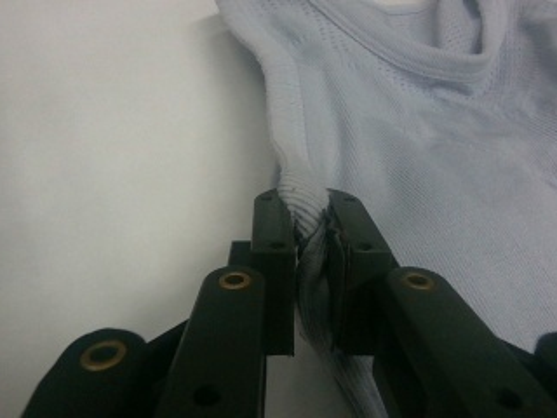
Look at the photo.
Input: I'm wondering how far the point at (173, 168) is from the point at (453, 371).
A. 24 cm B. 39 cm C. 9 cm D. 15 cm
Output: D.
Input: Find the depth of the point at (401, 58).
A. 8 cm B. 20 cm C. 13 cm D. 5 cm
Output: B.
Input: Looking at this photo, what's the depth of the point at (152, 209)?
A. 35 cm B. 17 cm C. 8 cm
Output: B.
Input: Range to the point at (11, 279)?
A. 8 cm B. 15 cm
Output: B.
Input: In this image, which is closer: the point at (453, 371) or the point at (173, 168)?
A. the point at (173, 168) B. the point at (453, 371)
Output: B.
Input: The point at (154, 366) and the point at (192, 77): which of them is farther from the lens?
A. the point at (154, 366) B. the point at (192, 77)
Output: B.
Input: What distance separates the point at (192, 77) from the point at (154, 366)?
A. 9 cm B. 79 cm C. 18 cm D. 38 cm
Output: C.
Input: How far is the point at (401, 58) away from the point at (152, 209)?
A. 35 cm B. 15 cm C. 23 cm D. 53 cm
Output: B.
